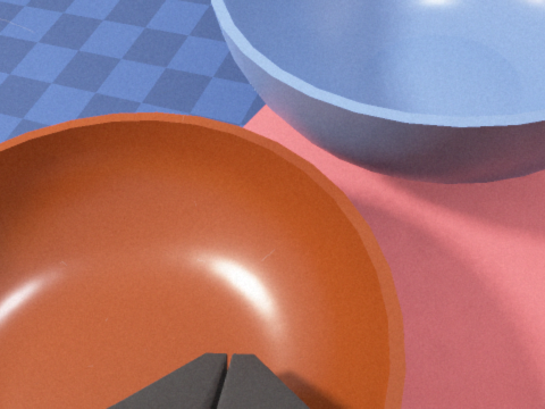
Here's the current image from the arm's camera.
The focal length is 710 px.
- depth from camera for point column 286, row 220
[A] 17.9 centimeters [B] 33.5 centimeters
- [A] 17.9 centimeters
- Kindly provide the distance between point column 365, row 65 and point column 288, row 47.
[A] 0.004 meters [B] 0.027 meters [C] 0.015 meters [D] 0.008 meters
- [B] 0.027 meters
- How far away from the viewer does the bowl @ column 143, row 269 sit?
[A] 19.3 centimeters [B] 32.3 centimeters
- [A] 19.3 centimeters
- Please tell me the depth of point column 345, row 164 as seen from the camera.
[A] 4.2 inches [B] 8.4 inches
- [B] 8.4 inches
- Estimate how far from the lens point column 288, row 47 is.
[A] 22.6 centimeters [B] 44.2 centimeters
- [A] 22.6 centimeters
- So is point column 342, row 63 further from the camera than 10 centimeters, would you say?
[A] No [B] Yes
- [B] Yes
